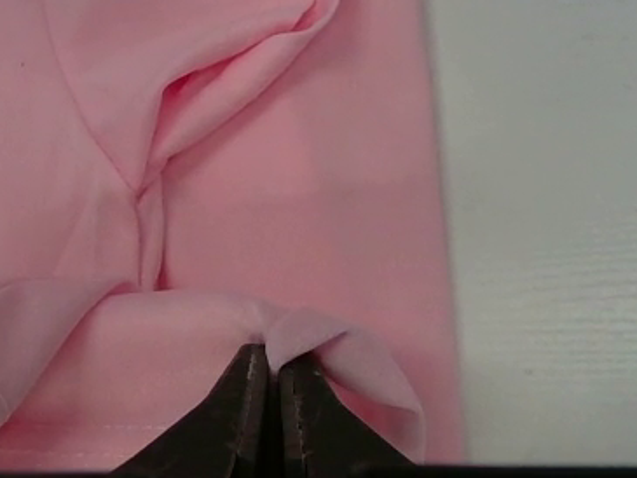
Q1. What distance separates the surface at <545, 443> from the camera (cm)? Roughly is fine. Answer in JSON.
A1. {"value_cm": 21}

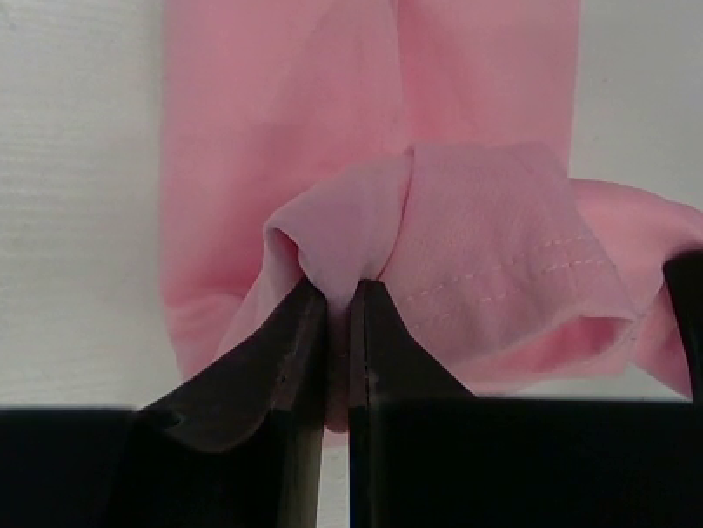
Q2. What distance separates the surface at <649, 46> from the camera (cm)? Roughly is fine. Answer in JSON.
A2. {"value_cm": 30}

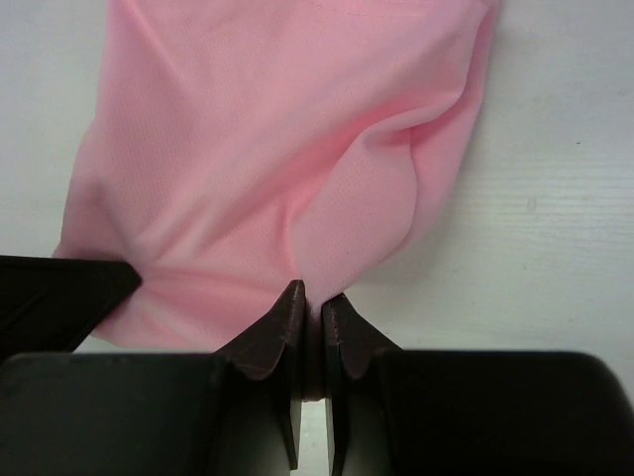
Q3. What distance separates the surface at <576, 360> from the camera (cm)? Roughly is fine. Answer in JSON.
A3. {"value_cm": 3}

